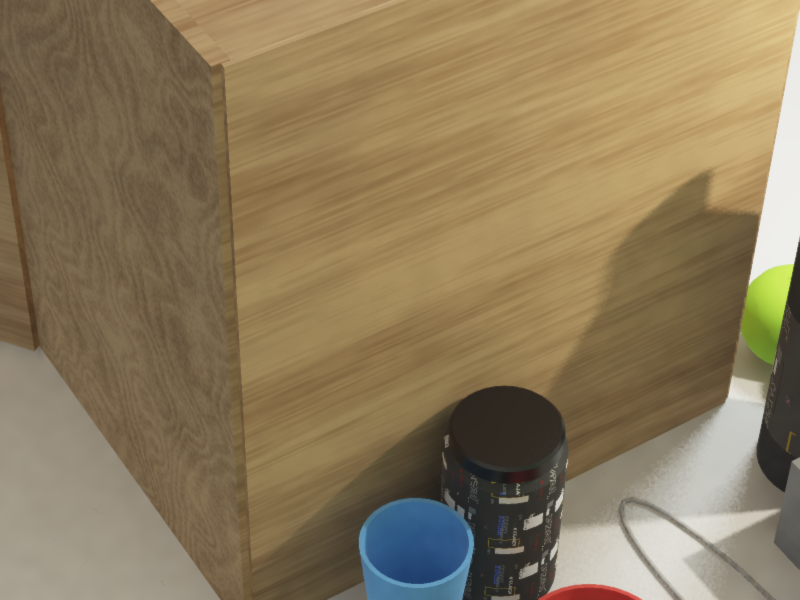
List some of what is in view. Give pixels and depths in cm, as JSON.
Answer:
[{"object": "jar", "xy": [507, 489], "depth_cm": 129.4}]

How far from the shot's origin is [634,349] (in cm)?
141.5

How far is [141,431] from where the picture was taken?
1405 millimetres

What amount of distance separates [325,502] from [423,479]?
0.079 metres

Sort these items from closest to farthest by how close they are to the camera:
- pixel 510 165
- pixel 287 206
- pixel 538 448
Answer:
1. pixel 287 206
2. pixel 510 165
3. pixel 538 448

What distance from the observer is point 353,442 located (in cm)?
130.0

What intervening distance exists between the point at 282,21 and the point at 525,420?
1.171 feet

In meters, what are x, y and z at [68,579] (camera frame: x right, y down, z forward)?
(-0.225, 0.190, 1.402)

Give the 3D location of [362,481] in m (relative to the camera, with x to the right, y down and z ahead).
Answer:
(-0.024, 0.117, 1.331)

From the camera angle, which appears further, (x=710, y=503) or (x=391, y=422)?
(x=710, y=503)

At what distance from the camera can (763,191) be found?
54.48 inches

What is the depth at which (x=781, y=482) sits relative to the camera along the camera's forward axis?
146.4cm

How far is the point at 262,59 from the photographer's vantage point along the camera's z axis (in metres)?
1.052

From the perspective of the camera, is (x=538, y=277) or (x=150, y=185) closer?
(x=150, y=185)

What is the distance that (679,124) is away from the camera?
50.59 inches

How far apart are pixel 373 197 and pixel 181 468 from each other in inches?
11.16

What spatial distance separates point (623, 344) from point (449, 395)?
146mm

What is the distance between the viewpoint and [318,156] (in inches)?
44.10
